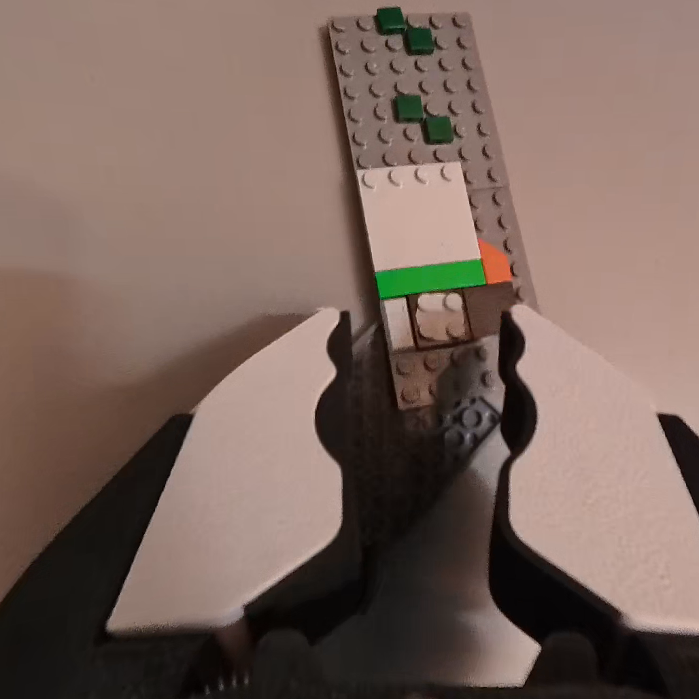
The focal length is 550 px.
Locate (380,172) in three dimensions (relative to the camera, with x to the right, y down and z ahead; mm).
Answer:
(11, -54, 168)

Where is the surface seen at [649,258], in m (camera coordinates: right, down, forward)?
(0.099, -0.030, 0.167)

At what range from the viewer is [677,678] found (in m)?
0.053

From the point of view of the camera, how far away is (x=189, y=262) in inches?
6.81

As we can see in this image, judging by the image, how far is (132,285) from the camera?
0.172 meters

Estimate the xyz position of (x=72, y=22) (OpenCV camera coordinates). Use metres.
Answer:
(-0.085, -0.103, 0.187)

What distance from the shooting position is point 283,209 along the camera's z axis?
17.5cm

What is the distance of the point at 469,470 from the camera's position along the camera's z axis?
15.9 centimetres

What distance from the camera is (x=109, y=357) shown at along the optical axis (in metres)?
0.169

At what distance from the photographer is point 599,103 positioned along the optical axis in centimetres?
17.7

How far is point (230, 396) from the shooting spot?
0.332 ft

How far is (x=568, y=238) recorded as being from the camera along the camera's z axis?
17.0 centimetres
